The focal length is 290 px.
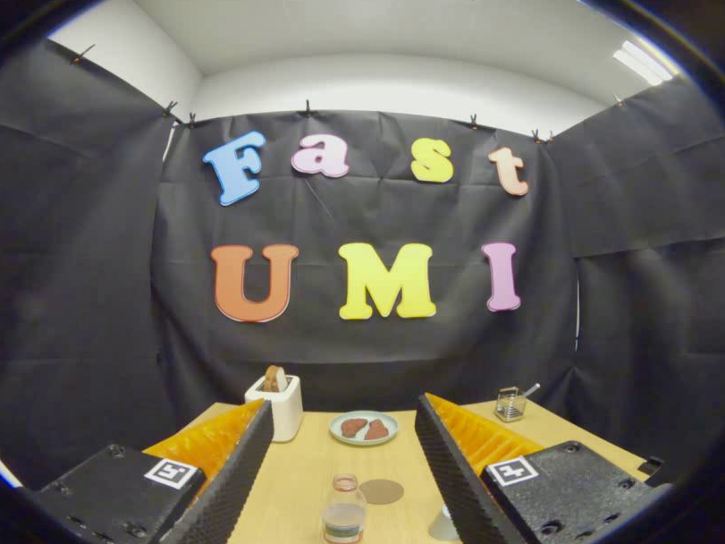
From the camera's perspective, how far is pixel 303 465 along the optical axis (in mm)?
514

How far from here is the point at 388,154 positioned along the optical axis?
1.139 metres

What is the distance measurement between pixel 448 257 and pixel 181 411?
48.18 inches

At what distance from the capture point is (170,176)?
97.2 cm

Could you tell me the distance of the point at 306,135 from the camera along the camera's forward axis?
44.30 inches

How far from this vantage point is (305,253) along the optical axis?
1017mm

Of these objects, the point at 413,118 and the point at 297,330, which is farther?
the point at 413,118

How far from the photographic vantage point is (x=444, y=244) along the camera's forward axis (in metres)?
1.089

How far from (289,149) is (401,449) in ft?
4.156

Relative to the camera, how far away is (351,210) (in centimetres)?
107.4

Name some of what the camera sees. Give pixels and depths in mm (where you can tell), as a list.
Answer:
- white toaster [278,403]: 626 mm
- plate [364,428]: 696 mm
- cup [443,524]
- small wire holder [510,403]
- light wooden desk [298,495]: 395 mm
- bottle [343,514]

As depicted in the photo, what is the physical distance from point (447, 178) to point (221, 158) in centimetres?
95.6

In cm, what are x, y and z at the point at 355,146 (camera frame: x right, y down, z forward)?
(-2.1, -61.1, 113.6)

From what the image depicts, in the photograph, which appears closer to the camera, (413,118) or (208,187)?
(208,187)

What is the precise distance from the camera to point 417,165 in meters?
1.144

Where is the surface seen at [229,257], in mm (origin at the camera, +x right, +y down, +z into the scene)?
(-475, -67, 974)

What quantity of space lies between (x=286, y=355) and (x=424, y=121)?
130.6 cm

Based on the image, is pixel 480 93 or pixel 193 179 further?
pixel 480 93
